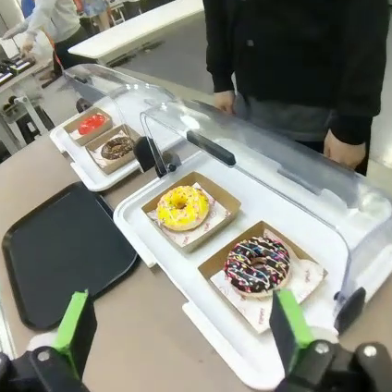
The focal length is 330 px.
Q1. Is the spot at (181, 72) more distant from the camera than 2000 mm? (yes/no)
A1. yes

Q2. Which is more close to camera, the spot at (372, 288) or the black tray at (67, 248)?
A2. the spot at (372, 288)

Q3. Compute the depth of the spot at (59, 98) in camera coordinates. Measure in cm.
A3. 330 cm

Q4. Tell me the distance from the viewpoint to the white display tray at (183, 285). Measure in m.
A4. 0.50 m

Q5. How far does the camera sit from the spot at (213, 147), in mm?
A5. 406 mm

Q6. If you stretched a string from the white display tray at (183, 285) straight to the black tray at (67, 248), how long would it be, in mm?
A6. 278 mm

